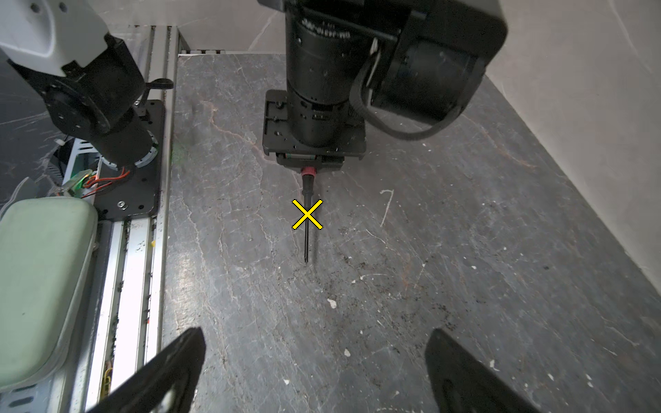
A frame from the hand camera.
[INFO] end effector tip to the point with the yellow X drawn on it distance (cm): 21.7
